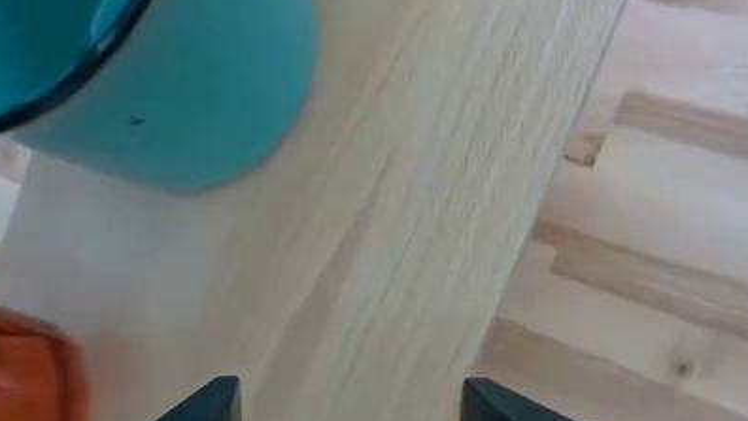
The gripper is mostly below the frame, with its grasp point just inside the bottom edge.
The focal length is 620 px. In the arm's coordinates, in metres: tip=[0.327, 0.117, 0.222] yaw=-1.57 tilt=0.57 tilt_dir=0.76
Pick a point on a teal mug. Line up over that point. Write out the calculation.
Teal mug: at (136, 61)
Where the gripper would land: (509, 353)
Error right in the image ≈ -0.053 m
Error up in the image ≈ 0.071 m
Image right, in the arm's axes = (cos(yaw), sin(yaw)) = (cos(-1.57), sin(-1.57)) = (0.001, -1.000)
Image up, in the arm's axes = (-sin(yaw), cos(yaw)) = (1.000, 0.001)
Move = error right × image right + error up × image up = -0.053 × (0.001, -1.000) + 0.071 × (1.000, 0.001) = (0.071, 0.053) m
Target = tip + move = (0.327, 0.117) + (0.071, 0.053) = (0.398, 0.170) m
Distance to move = √(0.071² + 0.053²) = 0.089 m
Lined up already (within 0.02 m)? 0.089 ≥ 0.02, so no
